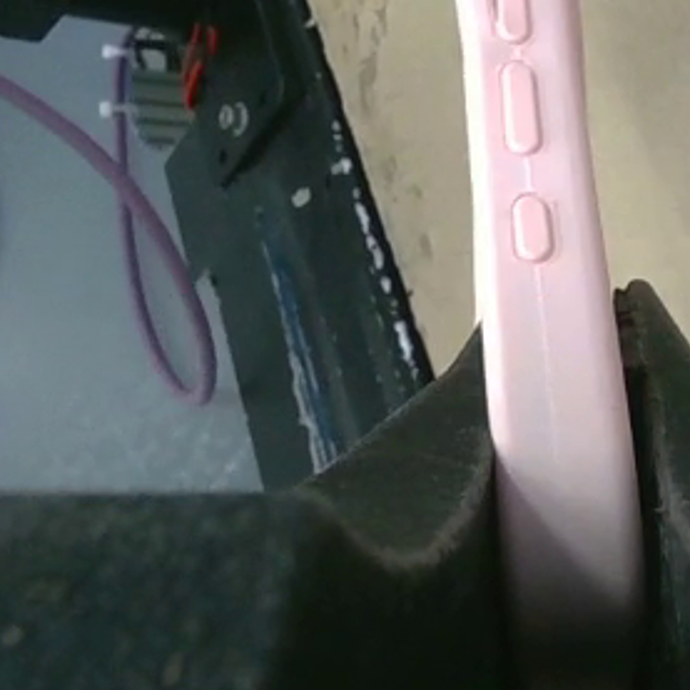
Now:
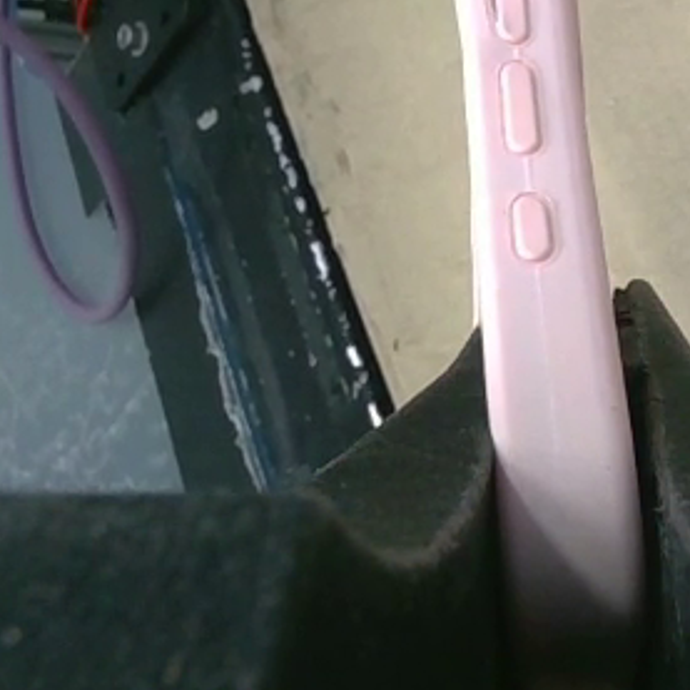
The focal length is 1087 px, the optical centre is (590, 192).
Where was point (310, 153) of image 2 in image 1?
[395, 234]
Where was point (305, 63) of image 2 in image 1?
[391, 147]
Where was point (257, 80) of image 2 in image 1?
[347, 163]
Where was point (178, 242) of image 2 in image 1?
[273, 322]
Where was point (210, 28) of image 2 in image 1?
[304, 110]
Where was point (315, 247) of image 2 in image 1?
[399, 327]
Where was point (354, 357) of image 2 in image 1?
hidden
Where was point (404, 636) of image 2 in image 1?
on the gripper
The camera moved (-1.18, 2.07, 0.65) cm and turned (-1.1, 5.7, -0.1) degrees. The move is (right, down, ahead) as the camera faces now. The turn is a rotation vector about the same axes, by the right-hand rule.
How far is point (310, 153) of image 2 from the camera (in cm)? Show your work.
Same point in image 1: (395, 234)
Lens distortion: small
Corrected for the turn = (395, 234) rotated by (1.1, -5.7, 0.1) degrees = (281, 213)
Parallax in y = 213 - 153 = 60 px
Pixels from centre = 213 - 192 = 21 px
Depth = (focal length * move down - pixels from centre * move ahead) / parallax = (1087 * 2.07 - 21 * 0.65) / 60 = (2250.09 - 13.65) / 60 = 2236.44 / 60 = 37.3 cm
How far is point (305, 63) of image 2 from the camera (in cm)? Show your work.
Same point in image 1: (391, 147)
Lens distortion: small
Corrected for the turn = (391, 147) rotated by (1.1, -5.7, 0.1) degrees = (277, 124)
Parallax in y = 124 - 63 = 61 px
Pixels from centre = 124 - 192 = -68 px
Depth = (focal length * move down - pixels from centre * move ahead) / parallax = (1087 * 2.07 - (-68) * 0.65) / 61 = (2250.09 - (-44.2)) / 61 = 2294.29 / 61 = 37.6 cm
